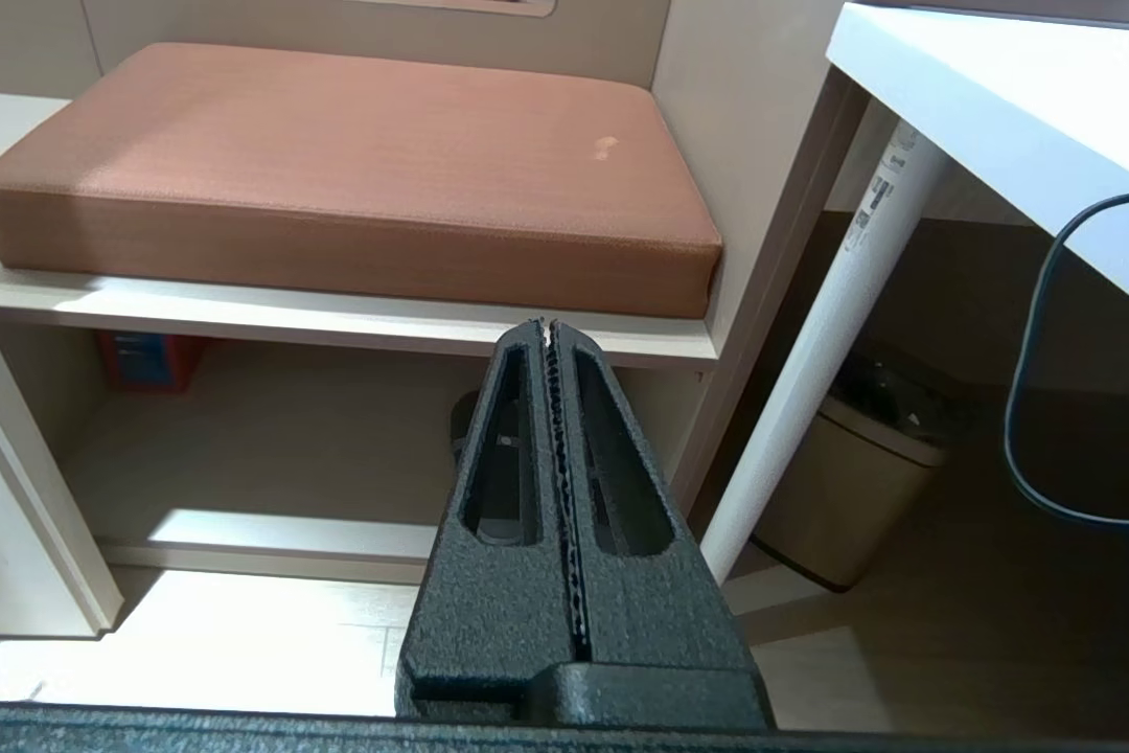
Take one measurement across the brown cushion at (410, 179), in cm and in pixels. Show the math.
True span ≈ 65.9 cm
Edges: (11, 148), (703, 202)
Span in pixels = sqrt((703 - 11)^2 + (202 - 148)^2) = 694 px
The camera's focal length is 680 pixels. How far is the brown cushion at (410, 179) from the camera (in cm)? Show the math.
Depth = focal length * true span / span in pixels = 680 * 65.9 / 694 = 64.6 cm
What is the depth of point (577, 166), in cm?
69.1
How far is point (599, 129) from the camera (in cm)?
77.4
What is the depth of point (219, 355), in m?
1.076
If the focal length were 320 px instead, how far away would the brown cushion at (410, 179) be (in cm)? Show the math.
Depth = focal length * true span / span in pixels = 320 * 65.9 / 694 = 30.4 cm
